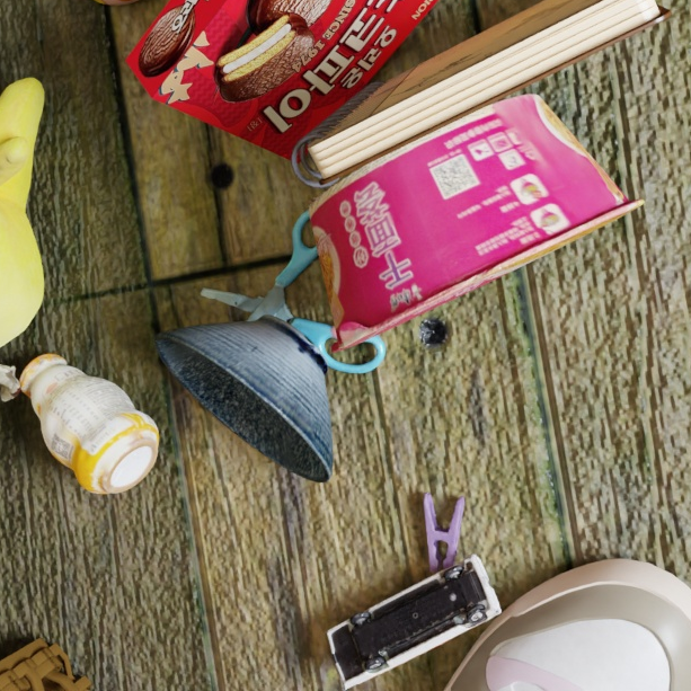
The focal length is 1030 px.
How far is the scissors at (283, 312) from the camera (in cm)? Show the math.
Opposite edges: (291, 233), (385, 357)
Physical size across the line of sight ≈ 10.0 cm
Size in pixels = √((385 - 291)² + (357 - 233)²) = 156 px
Distance from the camera = focal length × physical size / size in pixels = 1030 × 10.0 / 156 = 66.0 cm
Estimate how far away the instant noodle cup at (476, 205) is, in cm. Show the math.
Opposite edges: (338, 348), (641, 200)
Physical size across the line of sight ≈ 17.9 cm
Size in pixels = √((641 - 338)² + (348 - 200)²) = 337 px
Distance from the camera = focal length × physical size / size in pixels = 1030 × 17.9 / 337 = 54.7 cm
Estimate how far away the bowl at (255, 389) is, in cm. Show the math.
Opposite edges: (163, 332), (327, 480)
Physical size across the line of sight ≈ 13.6 cm
Size in pixels = √((327 - 163)² + (480 - 332)²) = 221 px
Distance from the camera = focal length × physical size / size in pixels = 1030 × 13.6 / 221 = 63.4 cm
